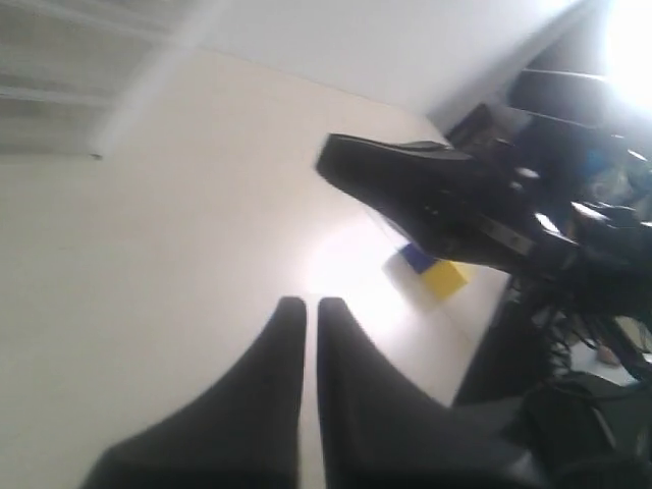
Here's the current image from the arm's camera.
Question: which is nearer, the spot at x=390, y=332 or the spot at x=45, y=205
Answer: The spot at x=45, y=205 is closer to the camera.

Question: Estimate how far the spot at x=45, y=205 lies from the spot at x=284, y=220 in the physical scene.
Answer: My estimate is 0.312 m.

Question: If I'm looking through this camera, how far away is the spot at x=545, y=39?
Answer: Maybe 1.947 m.

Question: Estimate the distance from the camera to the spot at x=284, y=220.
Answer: Somewhere near 0.675 m.

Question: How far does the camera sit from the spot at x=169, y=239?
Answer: The camera is 0.492 m from the spot at x=169, y=239.

